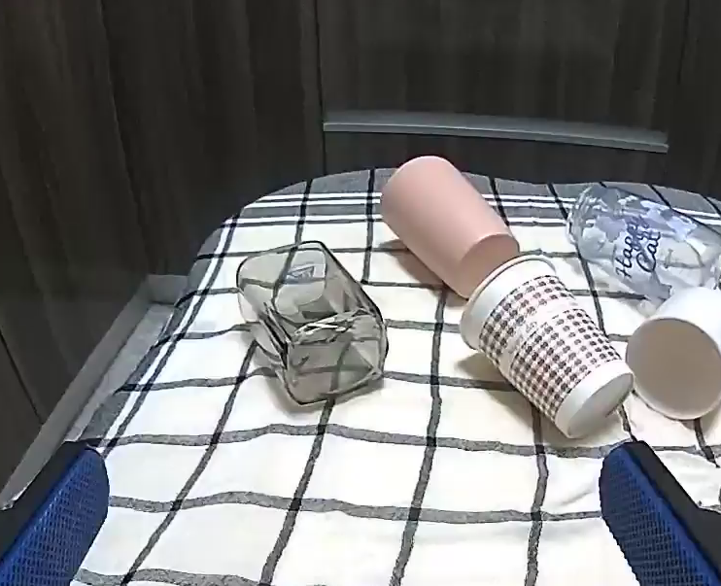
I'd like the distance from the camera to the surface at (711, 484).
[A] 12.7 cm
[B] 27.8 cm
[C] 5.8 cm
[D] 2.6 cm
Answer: B
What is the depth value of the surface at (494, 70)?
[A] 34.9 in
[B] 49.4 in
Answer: A
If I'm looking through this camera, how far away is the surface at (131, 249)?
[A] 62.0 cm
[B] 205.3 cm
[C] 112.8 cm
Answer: C
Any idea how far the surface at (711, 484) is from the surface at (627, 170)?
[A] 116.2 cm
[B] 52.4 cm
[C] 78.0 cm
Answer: C
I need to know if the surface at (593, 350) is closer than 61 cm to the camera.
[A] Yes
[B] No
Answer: A
